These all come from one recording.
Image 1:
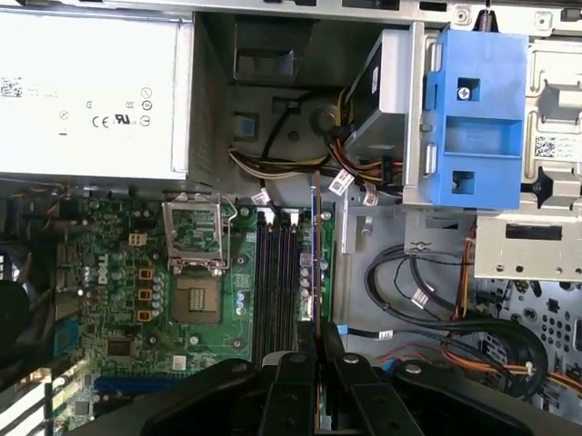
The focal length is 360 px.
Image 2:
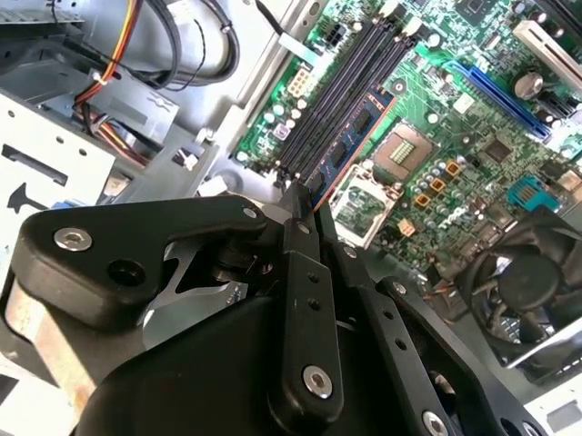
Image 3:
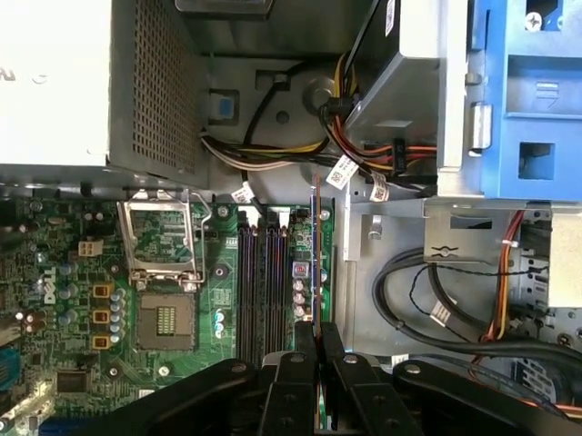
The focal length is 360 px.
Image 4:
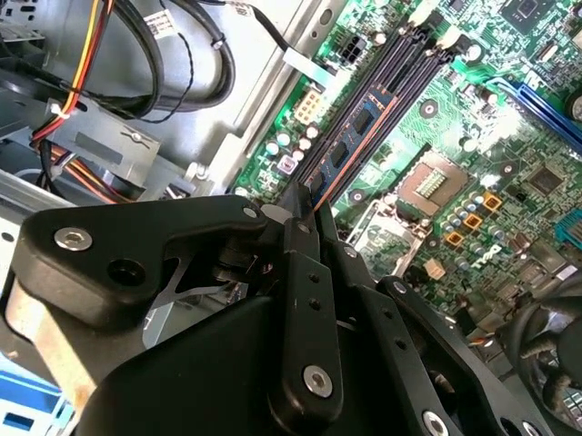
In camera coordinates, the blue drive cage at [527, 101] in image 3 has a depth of 109 mm.
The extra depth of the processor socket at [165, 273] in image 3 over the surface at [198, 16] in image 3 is 134 mm.
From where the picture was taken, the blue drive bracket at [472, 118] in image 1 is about 166 mm away.
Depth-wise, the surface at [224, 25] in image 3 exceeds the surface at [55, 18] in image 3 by 104 mm.
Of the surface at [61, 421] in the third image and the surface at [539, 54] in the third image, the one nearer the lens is the surface at [539, 54] in the third image.
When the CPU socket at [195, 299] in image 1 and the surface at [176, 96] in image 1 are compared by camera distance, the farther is the CPU socket at [195, 299] in image 1.
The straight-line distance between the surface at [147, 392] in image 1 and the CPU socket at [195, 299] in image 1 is 93 mm.
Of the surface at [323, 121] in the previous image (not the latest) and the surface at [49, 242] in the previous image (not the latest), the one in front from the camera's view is the surface at [323, 121] in the previous image (not the latest).
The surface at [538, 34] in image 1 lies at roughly 170 mm from the camera.
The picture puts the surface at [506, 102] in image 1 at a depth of 165 mm.
